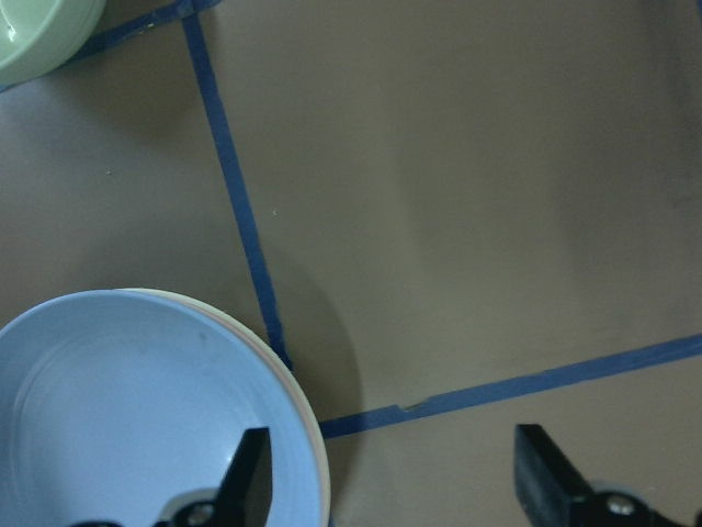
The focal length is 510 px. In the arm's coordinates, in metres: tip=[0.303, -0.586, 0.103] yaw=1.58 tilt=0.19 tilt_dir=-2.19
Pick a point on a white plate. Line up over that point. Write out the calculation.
White plate: pixel (133, 394)
Going straight down, the gripper lands at: (409, 374)
Error right in the image ≈ -0.153 m
Error up in the image ≈ -0.012 m
Image right, in the arm's axes = (cos(yaw), sin(yaw)) = (cos(1.58), sin(1.58)) = (-0.009, 1.000)
Image up, in the arm's axes = (-sin(yaw), cos(yaw)) = (-1.000, -0.009)
Move = error right × image right + error up × image up = -0.153 × (-0.009, 1.000) + (-0.012) × (-1.000, -0.009) = (0.013, -0.153) m
Target = tip + move = (0.303, -0.586) + (0.013, -0.153) = (0.316, -0.739) m
Distance to move = √(0.013² + (-0.153)²) = 0.154 m
Lined up already (within 0.02 m)? 0.154 ≥ 0.02, so no
